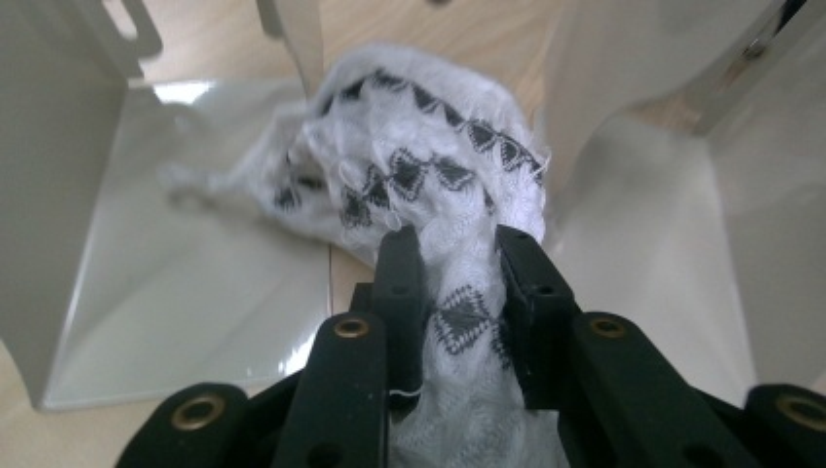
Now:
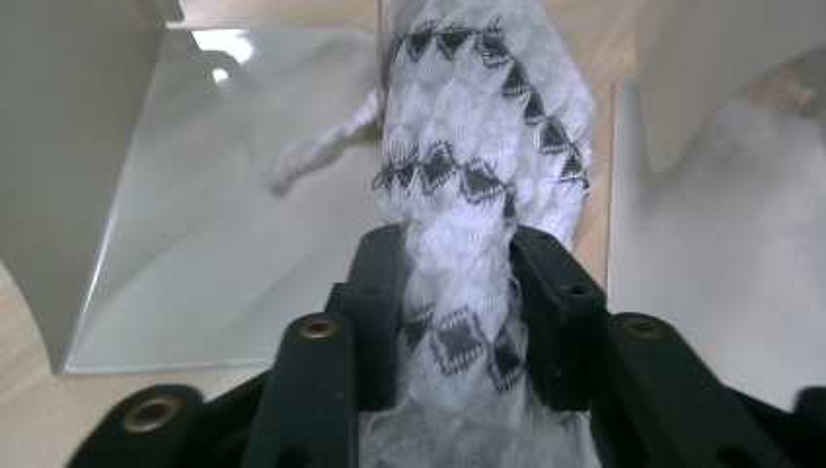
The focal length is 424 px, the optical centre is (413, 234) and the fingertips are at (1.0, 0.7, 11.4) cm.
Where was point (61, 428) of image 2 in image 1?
[46, 456]
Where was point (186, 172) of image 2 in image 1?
[152, 217]
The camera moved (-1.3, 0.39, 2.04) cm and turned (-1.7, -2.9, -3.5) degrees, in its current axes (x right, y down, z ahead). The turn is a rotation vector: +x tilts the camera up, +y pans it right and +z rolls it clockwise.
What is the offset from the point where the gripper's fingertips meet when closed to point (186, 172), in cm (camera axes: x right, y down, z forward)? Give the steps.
Match in image 1: (152, 217)
Lens distortion: small
With the camera's turn undone = (152, 217) rotated by (1.7, 2.9, 3.5) degrees = (182, 190)
Parallax in y = 190 - 172 = 18 px
Pixels from centre = 190 - 234 = -44 px
Depth = (focal length × move down - pixels from centre × move ahead) / parallax = (424 × 0.39 - (-44) × 2.04) / 18 = (165.36 - (-89.76)) / 18 = 255.12 / 18 = 14.2 cm
Right of the camera = (x - centre x) × depth / focal length = (186 - 413) × 14.2 / 424 = -7.6 cm
Down from the camera = (y - centre y) × depth / focal length = (172 - 234) × 14.2 / 424 = -2.1 cm
From the fingertips = (right, down, depth) - fingertips = (-7.6, -2.1, 14.2) - (1.0, 0.7, 11.4) = (-8.6, -2.8, 2.8) cm
Between the fingers? no
